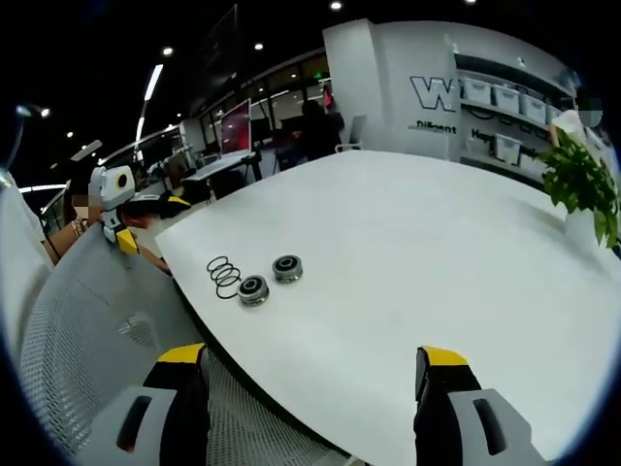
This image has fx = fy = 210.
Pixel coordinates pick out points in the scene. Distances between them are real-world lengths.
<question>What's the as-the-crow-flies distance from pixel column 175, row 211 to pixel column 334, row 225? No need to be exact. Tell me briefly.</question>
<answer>Close to 31 centimeters.</answer>
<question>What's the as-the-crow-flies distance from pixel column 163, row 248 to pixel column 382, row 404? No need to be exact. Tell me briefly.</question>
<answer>About 55 centimeters.</answer>
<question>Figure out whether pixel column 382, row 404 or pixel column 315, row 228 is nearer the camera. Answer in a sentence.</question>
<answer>It's pixel column 382, row 404.</answer>
